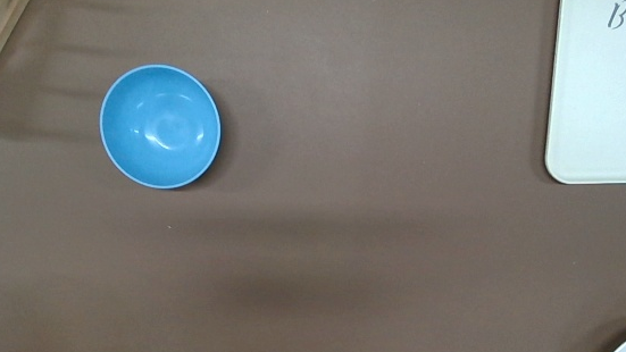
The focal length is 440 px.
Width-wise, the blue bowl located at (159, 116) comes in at 13.3 centimeters.
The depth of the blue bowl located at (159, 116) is 52.7 centimeters.
